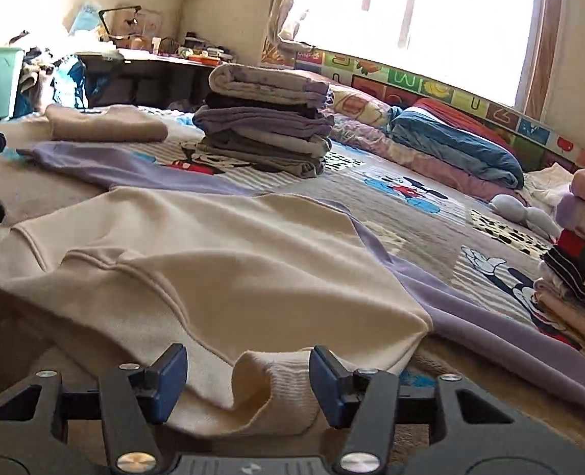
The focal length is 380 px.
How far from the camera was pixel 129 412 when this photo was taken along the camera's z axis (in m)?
0.067

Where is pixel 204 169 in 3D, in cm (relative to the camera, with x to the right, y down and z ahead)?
(-14.2, -11.3, 60.4)

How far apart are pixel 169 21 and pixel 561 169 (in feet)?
7.979

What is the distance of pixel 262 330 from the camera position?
249mm

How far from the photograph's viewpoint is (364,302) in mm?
289

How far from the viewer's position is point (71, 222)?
12.31 inches

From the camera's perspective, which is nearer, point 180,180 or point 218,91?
point 180,180

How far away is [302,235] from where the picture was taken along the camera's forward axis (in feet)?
1.398

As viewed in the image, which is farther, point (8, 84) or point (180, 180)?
point (8, 84)

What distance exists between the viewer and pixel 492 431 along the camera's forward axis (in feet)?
0.197

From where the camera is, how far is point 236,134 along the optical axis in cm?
74.1

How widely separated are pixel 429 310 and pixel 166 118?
97.9 centimetres

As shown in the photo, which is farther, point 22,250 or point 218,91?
point 218,91

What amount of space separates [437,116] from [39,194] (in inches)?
61.03

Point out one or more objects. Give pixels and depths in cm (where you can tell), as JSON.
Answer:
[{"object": "grey cartoon-print blanket", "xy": [447, 220]}, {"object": "folded beige towel-like cloth", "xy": [105, 123], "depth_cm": 64.9}]

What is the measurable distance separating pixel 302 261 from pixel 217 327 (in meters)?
0.140

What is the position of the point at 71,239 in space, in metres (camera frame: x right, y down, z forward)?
(-0.190, -0.001, 0.290)

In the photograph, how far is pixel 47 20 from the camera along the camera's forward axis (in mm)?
1406
